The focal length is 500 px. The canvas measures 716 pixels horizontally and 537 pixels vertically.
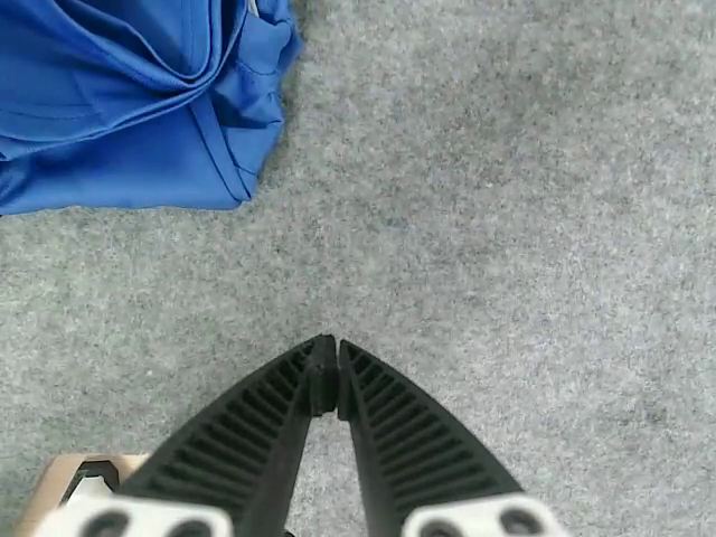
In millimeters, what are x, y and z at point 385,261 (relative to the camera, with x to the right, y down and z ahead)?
(8, -4, 256)

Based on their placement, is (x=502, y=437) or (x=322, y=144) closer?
(x=322, y=144)

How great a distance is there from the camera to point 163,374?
0.823ft

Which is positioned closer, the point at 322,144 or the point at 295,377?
the point at 295,377

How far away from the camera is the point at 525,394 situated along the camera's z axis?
284 millimetres

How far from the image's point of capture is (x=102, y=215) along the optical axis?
0.767ft

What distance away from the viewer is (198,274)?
245 mm

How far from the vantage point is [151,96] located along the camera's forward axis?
0.202m

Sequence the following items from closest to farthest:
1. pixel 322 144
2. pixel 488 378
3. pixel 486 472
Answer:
1. pixel 486 472
2. pixel 322 144
3. pixel 488 378

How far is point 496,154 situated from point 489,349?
0.339 feet

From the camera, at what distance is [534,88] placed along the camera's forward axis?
0.247m

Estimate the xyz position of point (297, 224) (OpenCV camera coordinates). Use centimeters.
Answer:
(-3.5, -2.2, 24.6)

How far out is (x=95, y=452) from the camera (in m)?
0.254

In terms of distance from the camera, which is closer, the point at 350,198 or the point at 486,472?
the point at 486,472

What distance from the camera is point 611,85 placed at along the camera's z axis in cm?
25.1

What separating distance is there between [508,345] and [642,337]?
7.9 centimetres

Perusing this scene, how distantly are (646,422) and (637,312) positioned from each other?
0.069m

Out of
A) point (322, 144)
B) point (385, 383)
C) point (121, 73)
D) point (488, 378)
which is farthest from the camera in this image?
point (488, 378)

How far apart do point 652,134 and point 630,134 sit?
0.49 inches

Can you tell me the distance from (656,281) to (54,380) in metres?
0.317

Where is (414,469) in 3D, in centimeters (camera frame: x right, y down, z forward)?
(0.8, 3.5, 8.8)

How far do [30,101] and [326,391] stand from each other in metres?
0.172

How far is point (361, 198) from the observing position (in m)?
0.248
